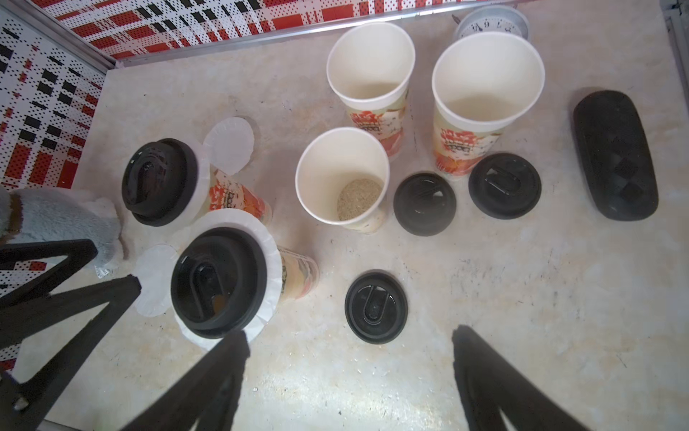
Q: In gripper-forward terms, how far away is the round black plastic lid @ x=374, y=300 from the tips in centimetres? Digits only.
A: 18.8
Q: Tell me how much farther the gripper must advance to line up with the cup @ x=371, y=57. [centimetres] Digits only.
A: 24.9
Q: In the image, to point at the cup @ x=371, y=57, up or down for the end effector?
A: up
Q: so is the cup @ x=371, y=57 left of the tool tip or what
(yes/no)
A: no
Q: Operator check: the round black plastic lid @ x=374, y=300 left or right of TCP?
A: right
